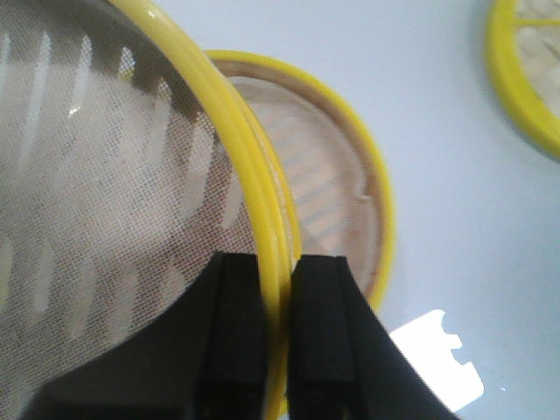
Check whether the distance from the camera to the spot at 234,318 is below 40 millimetres. No
which one closer to camera, the spot at 286,139 or the spot at 286,192? The spot at 286,192
distance from the spot at 348,115 to the spot at 318,217? Give it in millimetres. 67 millimetres
Depth of the spot at 348,115 from the viewer? Give it in millimetres. 261 millimetres
